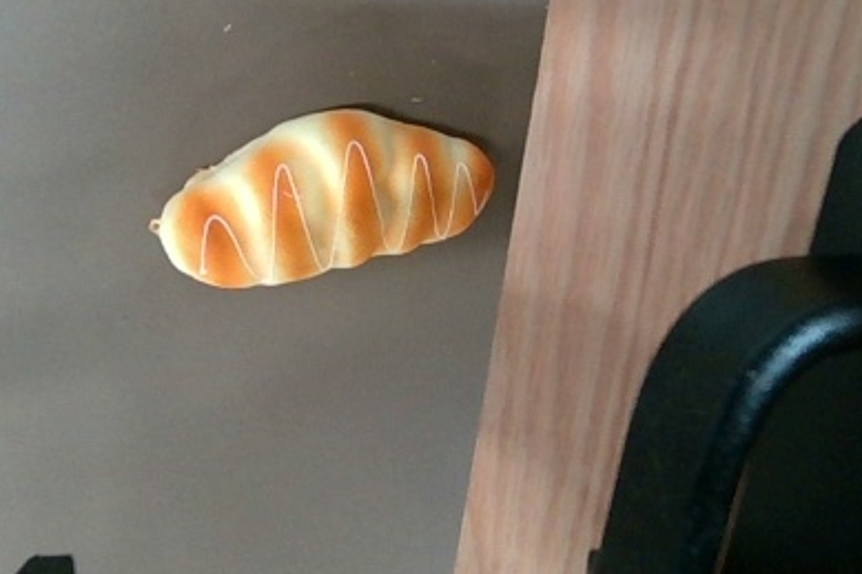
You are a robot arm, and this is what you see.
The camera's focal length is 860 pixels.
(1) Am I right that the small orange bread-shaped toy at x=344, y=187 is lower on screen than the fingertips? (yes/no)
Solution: no
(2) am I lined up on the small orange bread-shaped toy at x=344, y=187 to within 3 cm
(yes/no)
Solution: no
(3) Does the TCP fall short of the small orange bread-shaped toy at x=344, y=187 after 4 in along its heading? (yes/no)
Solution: yes
